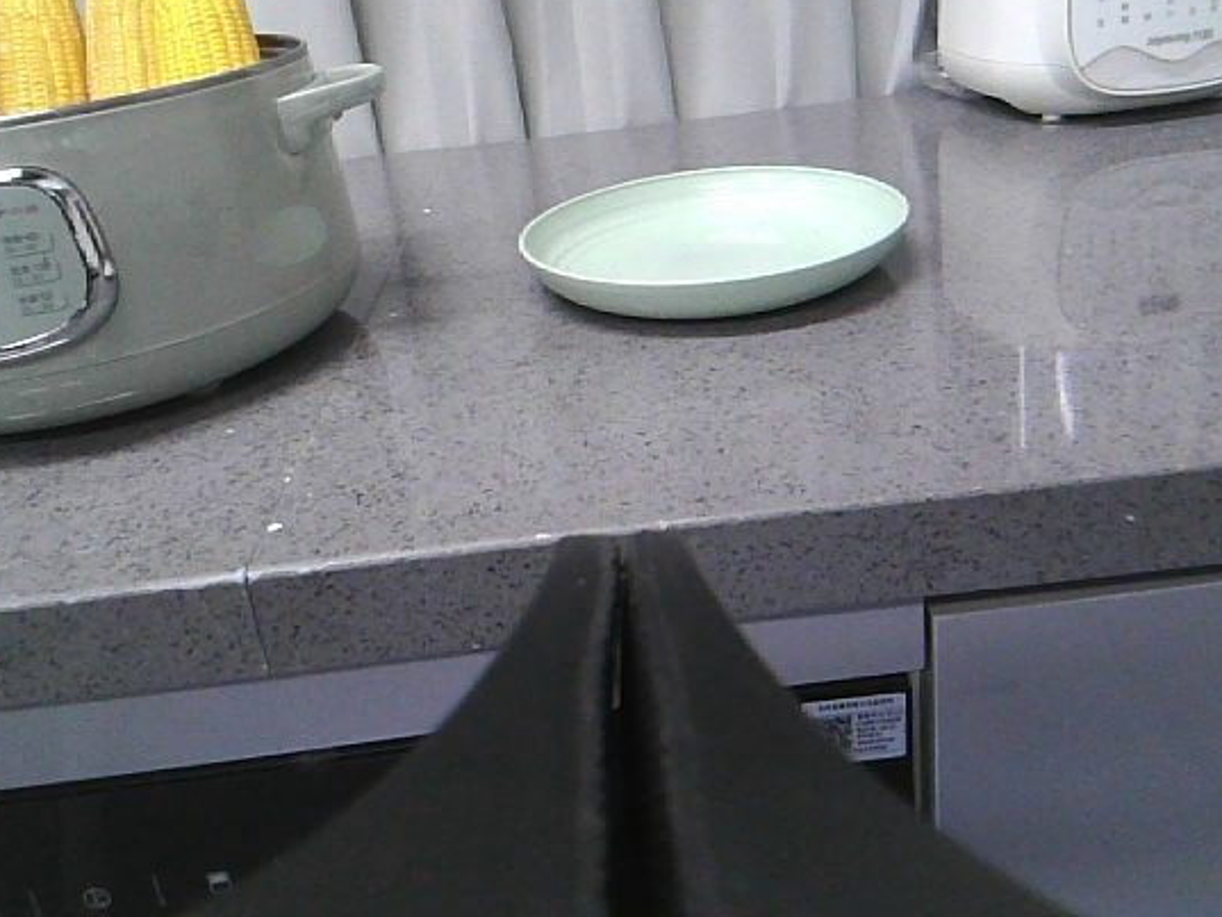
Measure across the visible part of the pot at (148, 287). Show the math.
Real size: about 12.3 cm
Edge pixels: (99, 101), (176, 394)
Size in the image = sqrt((176 - 99)^2 + (394 - 101)^2) = 303 px
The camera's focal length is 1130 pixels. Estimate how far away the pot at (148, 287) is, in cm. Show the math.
Distance from the camera = focal length * real size / size in the image = 1130 * 12.3 / 303 = 45.9 cm
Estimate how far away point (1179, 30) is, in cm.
74.5
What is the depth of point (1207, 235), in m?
0.56
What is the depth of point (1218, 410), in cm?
40.0
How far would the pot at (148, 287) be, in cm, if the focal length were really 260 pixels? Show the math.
Distance from the camera = focal length * real size / size in the image = 260 * 12.3 / 303 = 10.6 cm
